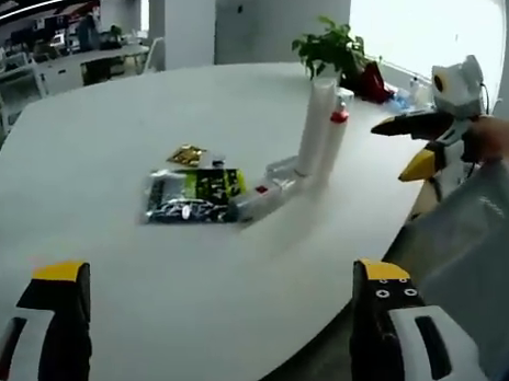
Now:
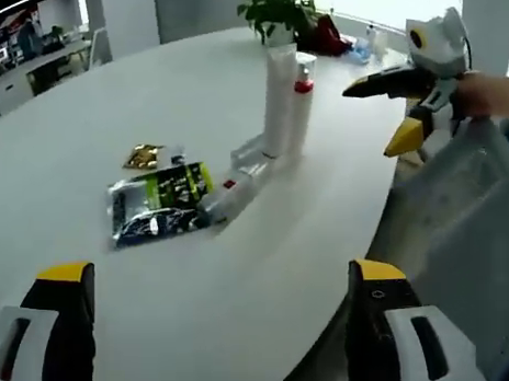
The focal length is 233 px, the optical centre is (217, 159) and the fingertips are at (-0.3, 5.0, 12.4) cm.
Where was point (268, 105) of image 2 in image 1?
[305, 128]
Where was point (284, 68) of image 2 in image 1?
[324, 98]
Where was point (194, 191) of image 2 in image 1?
[228, 191]
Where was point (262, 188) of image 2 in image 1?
[289, 200]
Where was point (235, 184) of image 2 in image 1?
[267, 190]
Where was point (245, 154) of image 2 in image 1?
[278, 169]
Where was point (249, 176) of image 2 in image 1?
[280, 188]
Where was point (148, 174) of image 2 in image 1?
[189, 170]
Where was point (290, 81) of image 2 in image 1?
[327, 110]
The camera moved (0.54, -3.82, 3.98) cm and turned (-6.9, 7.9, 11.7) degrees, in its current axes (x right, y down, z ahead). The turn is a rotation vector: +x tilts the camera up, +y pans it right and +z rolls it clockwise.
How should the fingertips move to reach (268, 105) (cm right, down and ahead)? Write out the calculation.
Match in image 1: (305, 128)
Lens distortion: too large to triangulate
Depth by eye ≈ 28.6 cm
Right of the camera ≈ 6.5 cm
Down from the camera ≈ -6.9 cm
Offset = (right, down, depth) - fingertips = (6.5, -6.9, 28.6) - (-0.3, 5.0, 12.4) = (6.8, -11.9, 16.2) cm
Between the fingers? no
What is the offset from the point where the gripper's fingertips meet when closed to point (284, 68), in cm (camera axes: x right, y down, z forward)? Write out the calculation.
Match in image 1: (324, 98)
Lens distortion: too large to triangulate
Depth by eye ≈ 25.2 cm
Right of the camera ≈ 7.9 cm
Down from the camera ≈ -10.8 cm
Offset = (right, down, depth) - fingertips = (7.9, -10.8, 25.2) - (-0.3, 5.0, 12.4) = (8.2, -15.8, 12.8) cm
Between the fingers? no
